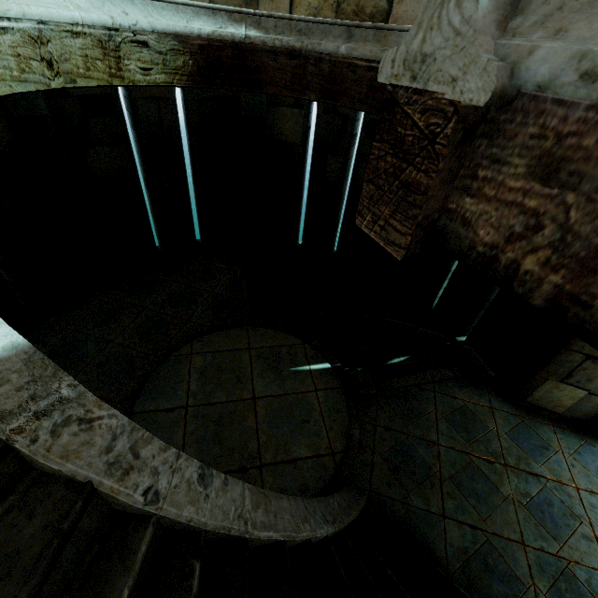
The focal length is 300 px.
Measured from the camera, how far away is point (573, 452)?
4.57 meters

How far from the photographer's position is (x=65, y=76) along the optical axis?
8.03 ft

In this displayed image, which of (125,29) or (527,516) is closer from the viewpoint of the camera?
(125,29)

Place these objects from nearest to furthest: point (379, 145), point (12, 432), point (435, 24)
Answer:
point (435, 24)
point (379, 145)
point (12, 432)

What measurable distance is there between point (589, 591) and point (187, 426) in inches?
203

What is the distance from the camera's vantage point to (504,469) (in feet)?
14.0

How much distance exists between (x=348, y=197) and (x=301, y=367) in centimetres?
387

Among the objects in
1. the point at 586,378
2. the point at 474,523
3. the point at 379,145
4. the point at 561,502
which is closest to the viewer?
the point at 379,145

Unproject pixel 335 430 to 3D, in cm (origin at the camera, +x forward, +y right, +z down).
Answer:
(447, 55, 196)

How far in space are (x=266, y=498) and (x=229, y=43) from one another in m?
4.09

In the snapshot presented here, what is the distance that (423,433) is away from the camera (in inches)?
180

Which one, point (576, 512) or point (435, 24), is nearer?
point (435, 24)

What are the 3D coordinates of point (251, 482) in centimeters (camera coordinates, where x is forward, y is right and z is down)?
(384, -61, 236)

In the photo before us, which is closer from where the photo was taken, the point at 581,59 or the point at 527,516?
the point at 581,59

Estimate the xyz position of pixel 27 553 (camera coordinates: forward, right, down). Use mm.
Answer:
(1024, -930, 872)

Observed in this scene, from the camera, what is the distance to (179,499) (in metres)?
1.45

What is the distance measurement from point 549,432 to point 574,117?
6.00 m

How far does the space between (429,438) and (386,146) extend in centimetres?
476

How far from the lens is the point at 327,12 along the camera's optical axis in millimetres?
4902

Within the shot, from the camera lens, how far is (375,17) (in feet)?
15.7

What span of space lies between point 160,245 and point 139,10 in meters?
5.18

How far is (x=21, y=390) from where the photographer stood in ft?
3.59

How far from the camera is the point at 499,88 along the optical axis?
0.60 meters
